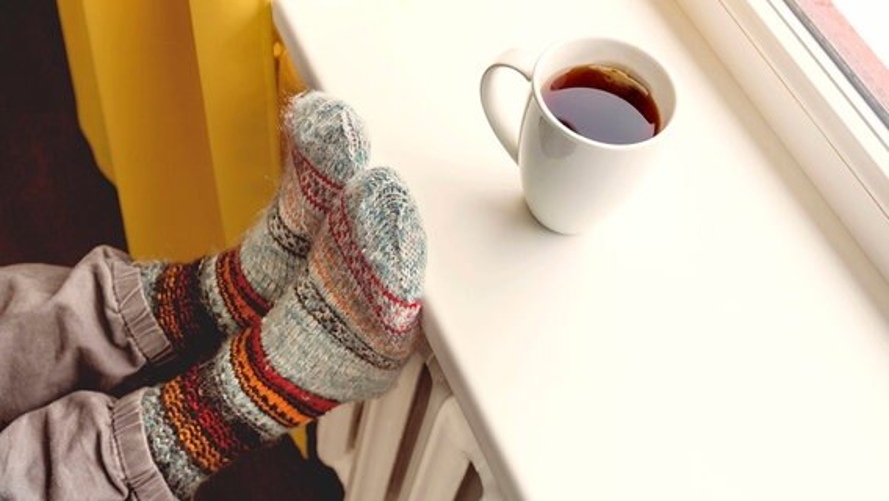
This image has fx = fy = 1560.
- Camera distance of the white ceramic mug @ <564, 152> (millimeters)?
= 880
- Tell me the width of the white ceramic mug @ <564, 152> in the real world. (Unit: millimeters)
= 100
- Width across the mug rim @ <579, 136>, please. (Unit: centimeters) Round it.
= 8
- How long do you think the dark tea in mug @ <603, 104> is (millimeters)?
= 70
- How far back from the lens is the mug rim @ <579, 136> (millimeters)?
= 870
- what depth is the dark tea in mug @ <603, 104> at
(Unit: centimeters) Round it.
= 91
